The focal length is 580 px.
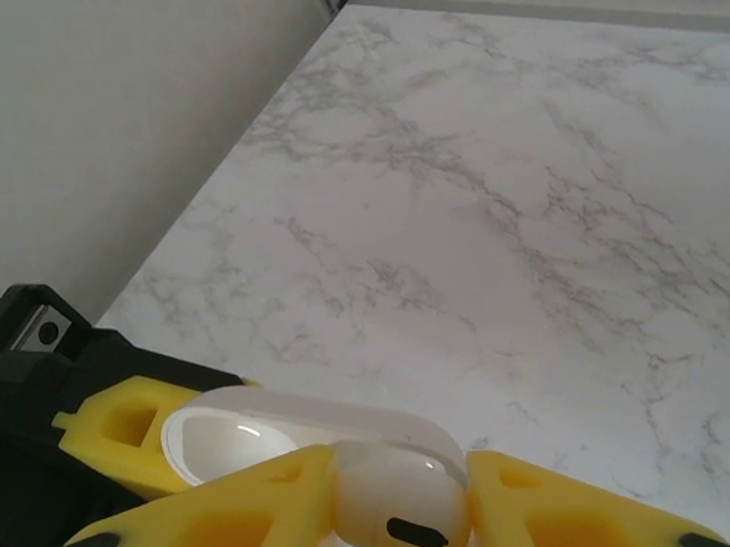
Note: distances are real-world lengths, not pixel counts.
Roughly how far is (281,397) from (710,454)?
0.346m

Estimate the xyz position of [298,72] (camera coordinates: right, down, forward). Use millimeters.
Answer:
(-87, -266, 758)

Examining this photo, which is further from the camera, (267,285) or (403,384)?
(267,285)

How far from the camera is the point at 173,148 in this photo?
0.745m

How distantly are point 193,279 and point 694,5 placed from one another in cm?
58.3

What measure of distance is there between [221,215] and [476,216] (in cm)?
31.1

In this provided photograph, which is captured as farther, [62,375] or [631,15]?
[631,15]

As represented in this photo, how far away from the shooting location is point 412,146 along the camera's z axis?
59.6 cm

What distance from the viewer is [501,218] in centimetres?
50.6

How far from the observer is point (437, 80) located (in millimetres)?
631

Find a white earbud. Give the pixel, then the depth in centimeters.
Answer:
[393,506], 9.5 centimeters

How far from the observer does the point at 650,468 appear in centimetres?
36.2

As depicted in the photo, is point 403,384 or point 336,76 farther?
point 336,76

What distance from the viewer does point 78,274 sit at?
0.708m

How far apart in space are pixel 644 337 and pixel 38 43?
630 millimetres

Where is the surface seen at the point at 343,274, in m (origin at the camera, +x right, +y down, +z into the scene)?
(-0.020, 0.001, 0.552)

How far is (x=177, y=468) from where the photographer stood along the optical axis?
0.117 m

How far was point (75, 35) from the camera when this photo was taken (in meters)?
0.616
